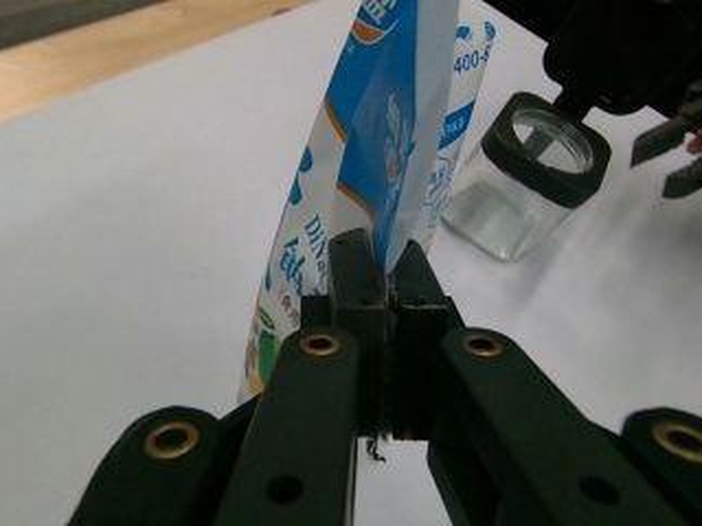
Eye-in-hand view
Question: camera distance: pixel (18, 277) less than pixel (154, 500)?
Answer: no

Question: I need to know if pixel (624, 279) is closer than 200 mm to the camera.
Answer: no

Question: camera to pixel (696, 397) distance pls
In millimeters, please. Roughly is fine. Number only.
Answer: 329

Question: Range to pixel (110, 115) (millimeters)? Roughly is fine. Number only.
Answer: 314

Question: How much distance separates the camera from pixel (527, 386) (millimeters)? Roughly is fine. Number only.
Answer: 66

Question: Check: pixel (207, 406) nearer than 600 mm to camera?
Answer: yes

